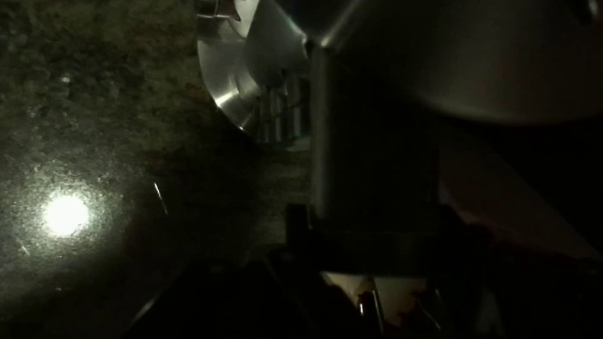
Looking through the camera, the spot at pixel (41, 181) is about 16.2 inches away.
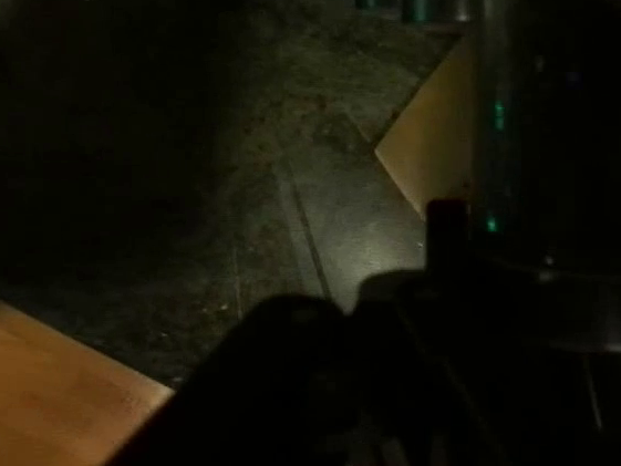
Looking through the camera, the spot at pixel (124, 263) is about 18.2 inches away.
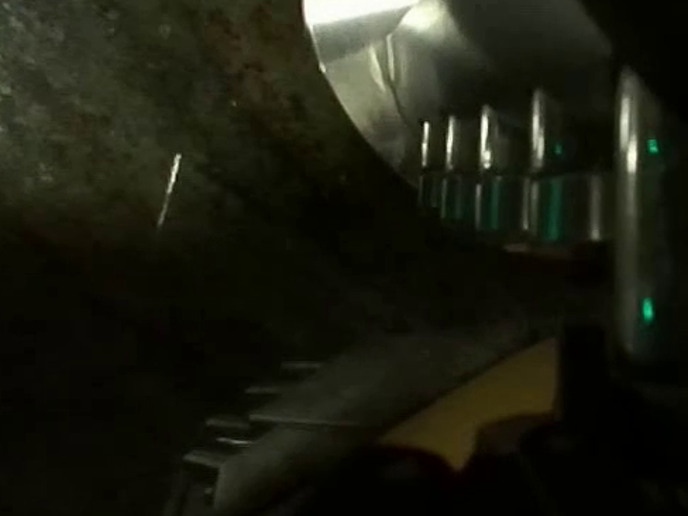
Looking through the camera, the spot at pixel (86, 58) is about 16.8 inches away.
